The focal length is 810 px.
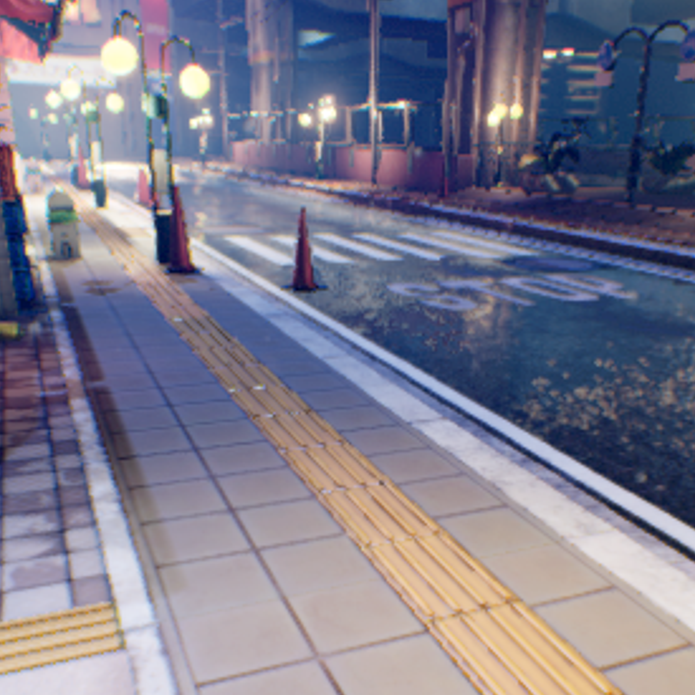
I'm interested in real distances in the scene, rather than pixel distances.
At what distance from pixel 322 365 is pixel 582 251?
28.1 ft

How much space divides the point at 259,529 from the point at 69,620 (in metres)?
0.75

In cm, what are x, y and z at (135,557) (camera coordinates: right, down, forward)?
(-70, 72, 269)

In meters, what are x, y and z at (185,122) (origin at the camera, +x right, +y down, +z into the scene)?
(-12.08, -16.63, 66.30)

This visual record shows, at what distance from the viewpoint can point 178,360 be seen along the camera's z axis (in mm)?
5230

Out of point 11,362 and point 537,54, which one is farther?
point 537,54

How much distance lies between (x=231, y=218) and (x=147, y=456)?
13.9m

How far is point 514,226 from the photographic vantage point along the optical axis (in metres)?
14.8

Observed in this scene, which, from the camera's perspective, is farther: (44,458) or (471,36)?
(471,36)

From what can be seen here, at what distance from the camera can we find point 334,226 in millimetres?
15966

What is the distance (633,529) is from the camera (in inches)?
130

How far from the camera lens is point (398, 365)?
5.97 m

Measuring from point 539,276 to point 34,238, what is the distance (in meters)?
6.66

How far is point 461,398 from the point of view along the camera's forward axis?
5177 millimetres

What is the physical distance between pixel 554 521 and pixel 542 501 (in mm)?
184

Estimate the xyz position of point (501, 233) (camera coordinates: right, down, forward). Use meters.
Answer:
(2.86, -1.97, 14.99)

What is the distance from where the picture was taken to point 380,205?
20.6 m

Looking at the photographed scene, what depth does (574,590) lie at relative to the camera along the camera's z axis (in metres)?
2.44

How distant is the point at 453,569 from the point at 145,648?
3.24ft

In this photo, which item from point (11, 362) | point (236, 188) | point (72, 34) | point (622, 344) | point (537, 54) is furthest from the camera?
point (72, 34)

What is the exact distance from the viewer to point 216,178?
3399 cm

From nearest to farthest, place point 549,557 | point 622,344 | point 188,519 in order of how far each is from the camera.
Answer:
point 549,557, point 188,519, point 622,344

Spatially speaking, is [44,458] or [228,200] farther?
[228,200]
